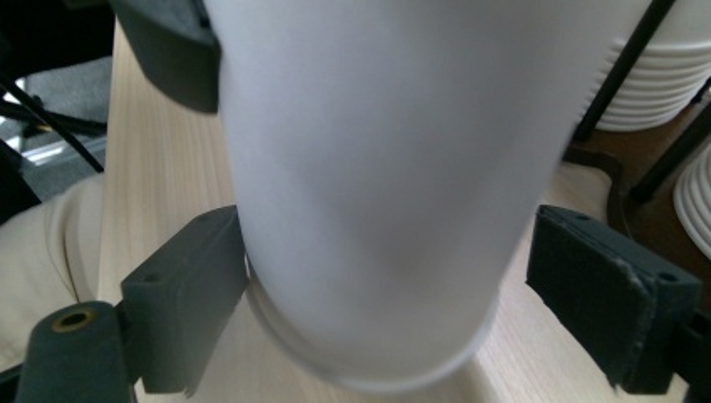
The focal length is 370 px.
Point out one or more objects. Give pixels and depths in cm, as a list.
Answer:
- cup (378, 168): 4.8 cm

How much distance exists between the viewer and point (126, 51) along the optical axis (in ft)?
0.92

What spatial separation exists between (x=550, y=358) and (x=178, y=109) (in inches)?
9.46

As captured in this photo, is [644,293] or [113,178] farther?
[113,178]

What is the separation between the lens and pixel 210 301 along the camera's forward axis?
7.0 centimetres

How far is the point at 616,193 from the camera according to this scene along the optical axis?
0.16 meters

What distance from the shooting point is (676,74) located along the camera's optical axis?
148 millimetres

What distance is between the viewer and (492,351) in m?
0.14

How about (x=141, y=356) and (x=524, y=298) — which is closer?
(x=141, y=356)

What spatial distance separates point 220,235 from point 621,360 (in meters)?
0.08

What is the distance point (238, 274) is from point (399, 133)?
0.05 metres

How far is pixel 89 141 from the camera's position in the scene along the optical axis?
41.62 inches

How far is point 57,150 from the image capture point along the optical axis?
1.05 m

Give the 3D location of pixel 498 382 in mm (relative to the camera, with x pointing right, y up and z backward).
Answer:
(51, -65, -129)

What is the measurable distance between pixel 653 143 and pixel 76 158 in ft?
4.19

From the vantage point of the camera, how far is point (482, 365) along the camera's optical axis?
0.13 metres

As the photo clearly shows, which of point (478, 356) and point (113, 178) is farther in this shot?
point (113, 178)

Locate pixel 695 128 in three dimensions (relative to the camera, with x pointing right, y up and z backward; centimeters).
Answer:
(11.4, 2.4, -12.1)
